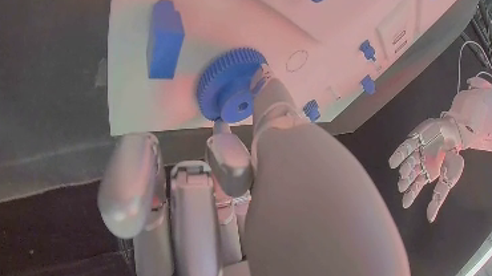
**Question:** hey which is further back, the small blue gear at pixel (224, 92) or the small blue block at pixel (165, 29)
Answer in JSON.
**Answer:** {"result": "small blue gear"}

**Question:** Say how far the small blue block at pixel (165, 29) is from the small blue gear at pixel (224, 92). Measure in inches. Answer in JSON.
**Answer:** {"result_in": 2.5}

**Question:** How big is the small blue block at pixel (165, 29) along its longest side in inches? Answer in JSON.
**Answer:** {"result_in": 1.2}

